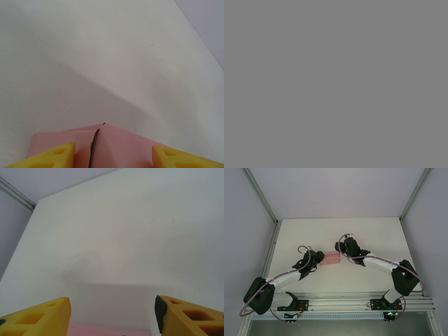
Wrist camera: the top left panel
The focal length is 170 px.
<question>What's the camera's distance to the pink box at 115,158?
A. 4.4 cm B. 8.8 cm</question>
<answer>B.</answer>
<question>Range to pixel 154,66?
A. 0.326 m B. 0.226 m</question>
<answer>A.</answer>
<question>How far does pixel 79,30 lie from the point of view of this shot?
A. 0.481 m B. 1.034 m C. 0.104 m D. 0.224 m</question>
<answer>D.</answer>
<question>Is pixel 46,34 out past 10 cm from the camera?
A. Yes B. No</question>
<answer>A.</answer>
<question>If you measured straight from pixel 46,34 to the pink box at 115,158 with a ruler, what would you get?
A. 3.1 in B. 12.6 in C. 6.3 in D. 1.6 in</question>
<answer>C.</answer>
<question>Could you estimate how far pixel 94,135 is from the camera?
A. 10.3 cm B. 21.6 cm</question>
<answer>A.</answer>
